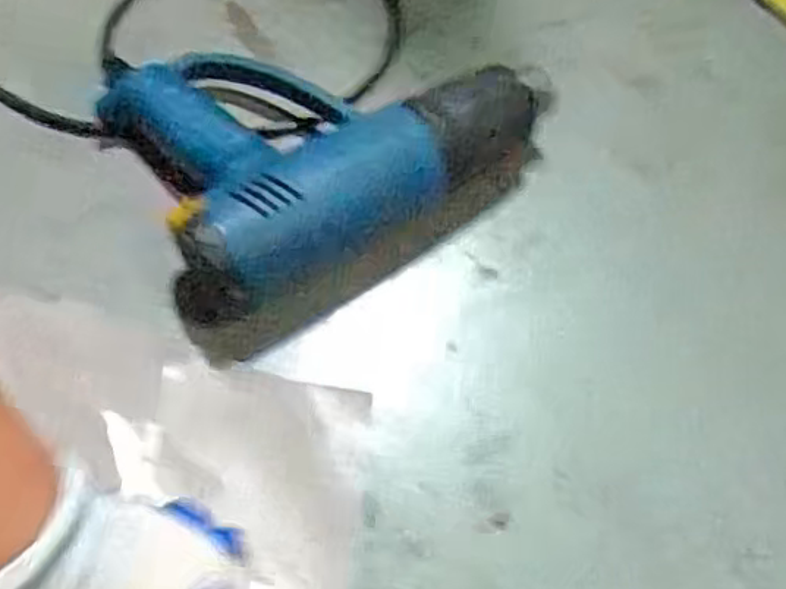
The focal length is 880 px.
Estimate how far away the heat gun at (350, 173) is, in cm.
53.9
